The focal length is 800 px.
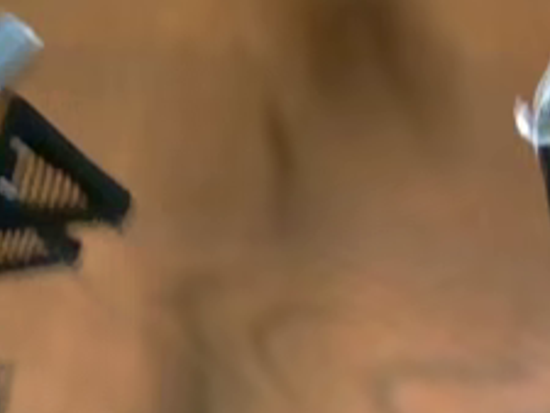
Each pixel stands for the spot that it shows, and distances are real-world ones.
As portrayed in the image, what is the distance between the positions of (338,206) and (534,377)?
18.5 centimetres

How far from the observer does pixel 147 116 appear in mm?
748

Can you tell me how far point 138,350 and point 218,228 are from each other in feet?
0.400

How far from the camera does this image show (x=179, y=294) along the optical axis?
0.648 meters

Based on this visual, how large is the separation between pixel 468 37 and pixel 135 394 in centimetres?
37.8

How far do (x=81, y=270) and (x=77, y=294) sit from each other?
0.023 metres

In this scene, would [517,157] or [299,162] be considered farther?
[299,162]

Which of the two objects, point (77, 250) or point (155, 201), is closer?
point (77, 250)

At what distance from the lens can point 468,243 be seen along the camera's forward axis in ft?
1.592

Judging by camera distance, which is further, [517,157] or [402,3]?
[402,3]

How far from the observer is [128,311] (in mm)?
686

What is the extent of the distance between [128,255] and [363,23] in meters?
0.290

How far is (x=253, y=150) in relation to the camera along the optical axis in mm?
637

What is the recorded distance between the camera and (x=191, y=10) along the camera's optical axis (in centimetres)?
74.7

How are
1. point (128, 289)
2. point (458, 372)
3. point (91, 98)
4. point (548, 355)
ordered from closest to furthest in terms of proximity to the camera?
point (548, 355)
point (458, 372)
point (128, 289)
point (91, 98)

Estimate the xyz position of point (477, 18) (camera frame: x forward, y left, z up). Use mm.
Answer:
(524, -138, 128)

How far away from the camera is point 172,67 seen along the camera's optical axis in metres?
0.744

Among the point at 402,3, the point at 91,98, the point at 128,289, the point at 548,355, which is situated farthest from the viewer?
the point at 91,98

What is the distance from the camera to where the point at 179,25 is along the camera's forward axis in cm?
75.3

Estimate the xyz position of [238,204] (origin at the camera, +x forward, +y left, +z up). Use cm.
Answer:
(63.1, 2.8, 0.3)

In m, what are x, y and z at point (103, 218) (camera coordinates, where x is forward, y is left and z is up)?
(0.391, 0.083, -0.005)

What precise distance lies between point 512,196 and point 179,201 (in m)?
0.304

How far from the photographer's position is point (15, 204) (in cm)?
37.0
